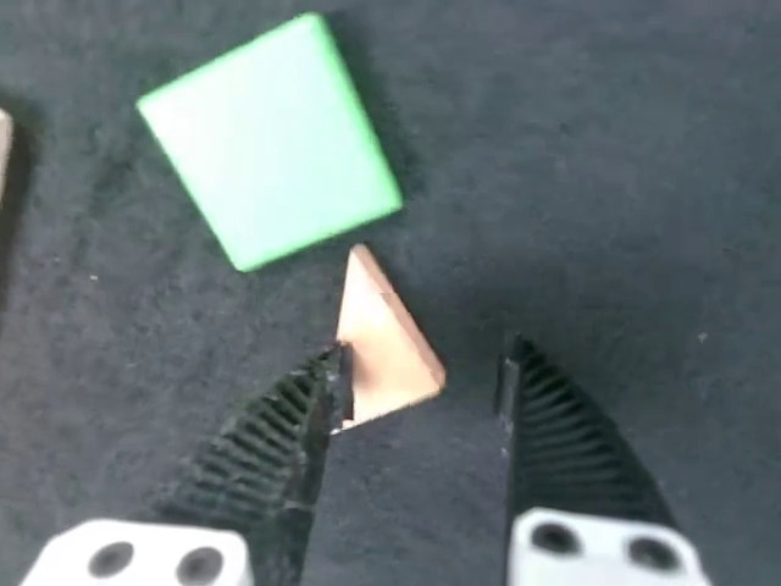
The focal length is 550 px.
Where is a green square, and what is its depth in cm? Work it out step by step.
Pixel: (264, 131)
Endpoints: (226, 54), (319, 239)
Size in the image = sqrt((319 - 226)^2 + (239 - 54)^2) = 207 px
Real size: about 3.5 cm
Depth = focal length * real size / size in the image = 550 * 3.5 / 207 = 9.3 cm
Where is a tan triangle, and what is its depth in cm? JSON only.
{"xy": [397, 369], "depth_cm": 12.3}
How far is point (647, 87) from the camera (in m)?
0.103
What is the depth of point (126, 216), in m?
0.115
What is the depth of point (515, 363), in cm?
11.5
